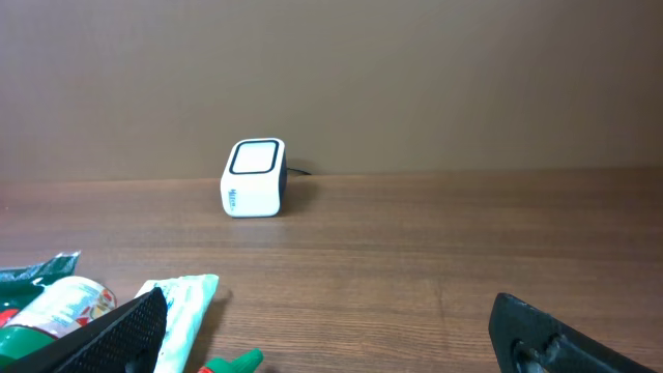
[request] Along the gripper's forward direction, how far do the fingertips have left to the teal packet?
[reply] 0.220 m.
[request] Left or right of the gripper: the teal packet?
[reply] Left.
